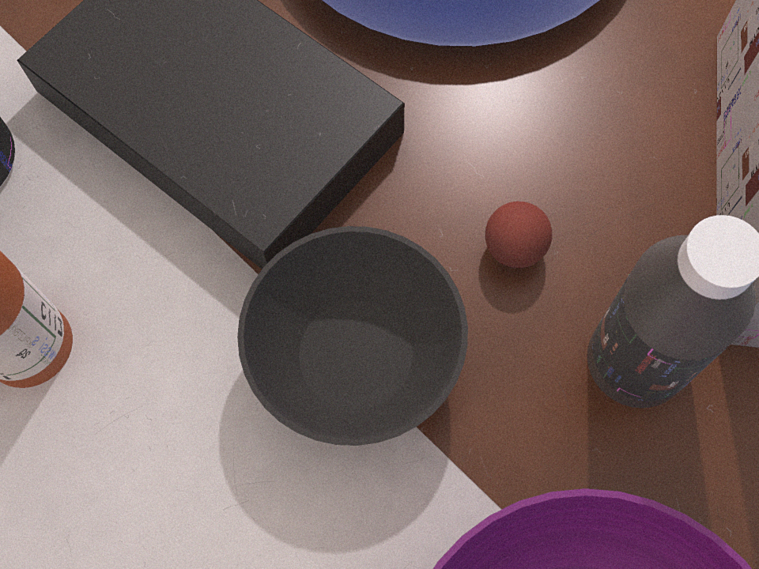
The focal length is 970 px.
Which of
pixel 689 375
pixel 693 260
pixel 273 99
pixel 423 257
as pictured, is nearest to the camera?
pixel 693 260

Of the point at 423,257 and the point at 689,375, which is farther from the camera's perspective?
the point at 423,257

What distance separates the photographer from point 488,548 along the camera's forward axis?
436mm

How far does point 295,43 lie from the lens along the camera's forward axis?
538 millimetres

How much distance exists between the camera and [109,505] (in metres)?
0.482

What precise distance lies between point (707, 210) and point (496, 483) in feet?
0.635

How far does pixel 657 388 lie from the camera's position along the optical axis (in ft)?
1.505

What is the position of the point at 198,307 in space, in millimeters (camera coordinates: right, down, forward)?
(-97, 13, 519)

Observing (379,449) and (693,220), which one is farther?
(693,220)

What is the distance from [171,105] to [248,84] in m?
0.043

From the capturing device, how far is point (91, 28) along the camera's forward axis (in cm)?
54.3

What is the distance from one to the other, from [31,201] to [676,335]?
35.6 centimetres

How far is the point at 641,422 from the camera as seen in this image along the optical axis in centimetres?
49.3

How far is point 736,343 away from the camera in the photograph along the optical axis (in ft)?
1.652

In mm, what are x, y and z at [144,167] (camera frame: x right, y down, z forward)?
(-129, -64, 529)

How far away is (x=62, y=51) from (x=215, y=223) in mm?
134

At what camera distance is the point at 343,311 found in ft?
1.680

